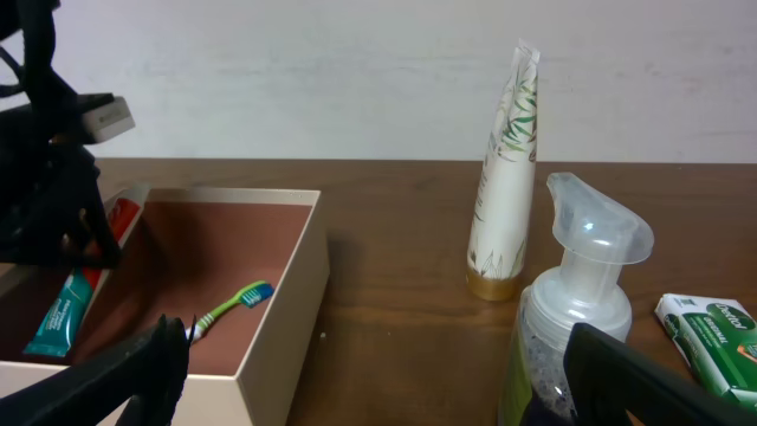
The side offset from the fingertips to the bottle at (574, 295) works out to 8.4 cm to the right.
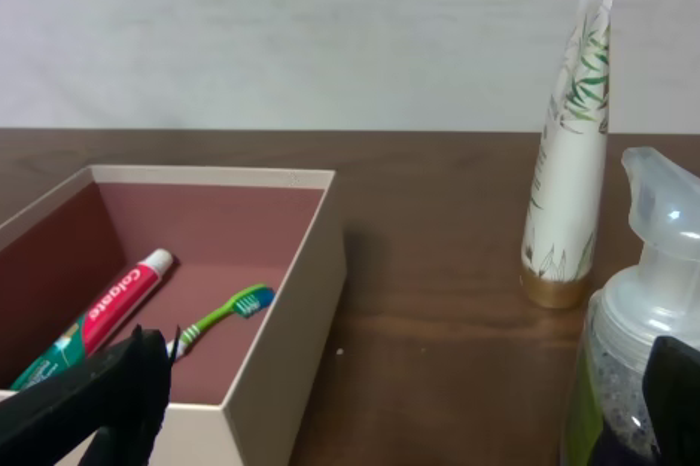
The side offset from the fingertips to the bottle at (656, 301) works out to 8.4 cm to the right.
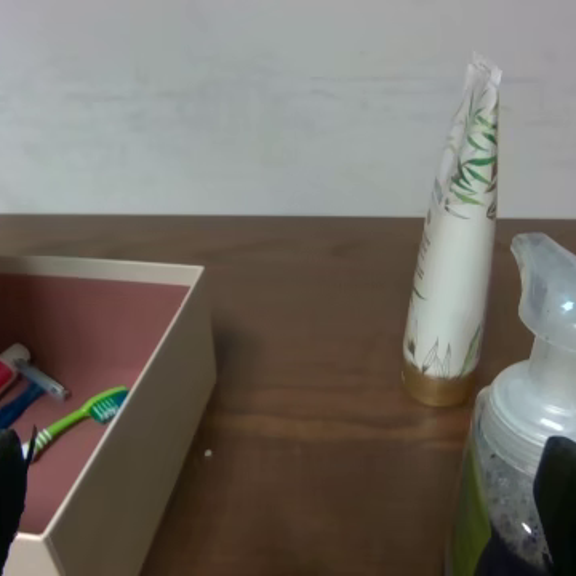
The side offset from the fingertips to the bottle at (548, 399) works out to 8.4 cm to the right.
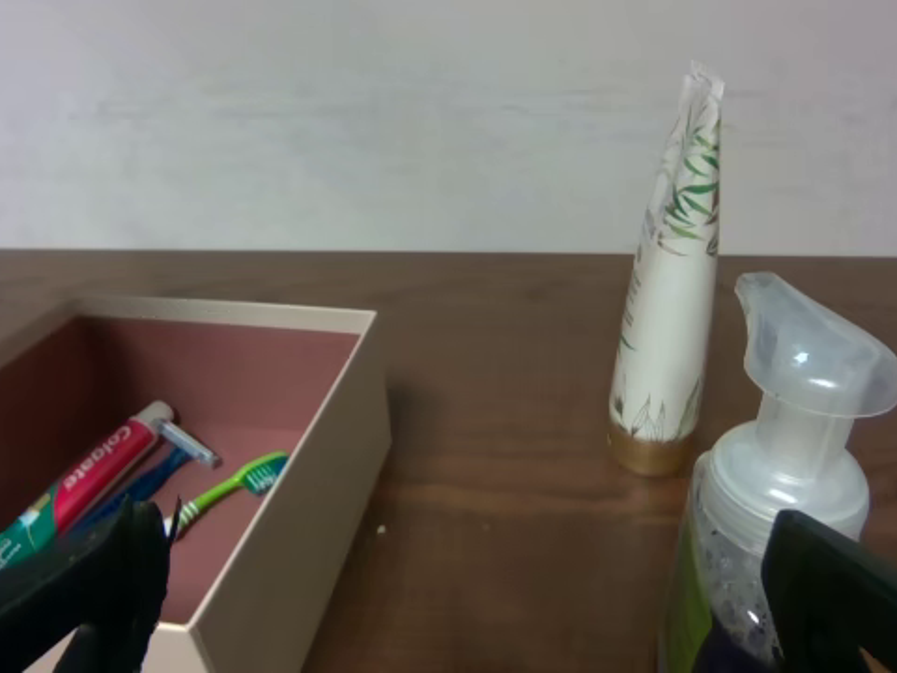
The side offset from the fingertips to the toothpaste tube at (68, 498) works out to 20.5 cm to the left.
